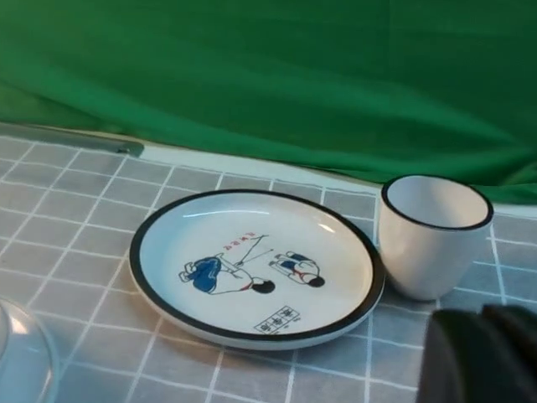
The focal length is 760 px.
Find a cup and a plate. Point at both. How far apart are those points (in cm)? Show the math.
Cup: pixel (436, 214), depth ≈ 56.5 cm
Plate: pixel (257, 271), depth ≈ 58.6 cm
Difference across the image ≈ 13.9 cm
Depth difference = 58.6 - 56.5 = 2.1 cm
Total distance = sqrt(difference across the image^2 + depth difference^2) = sqrt(13.9^2 + 2.1^2) = 14.1 cm
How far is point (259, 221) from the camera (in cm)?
64.4
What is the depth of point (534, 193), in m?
0.700
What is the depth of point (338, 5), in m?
0.676
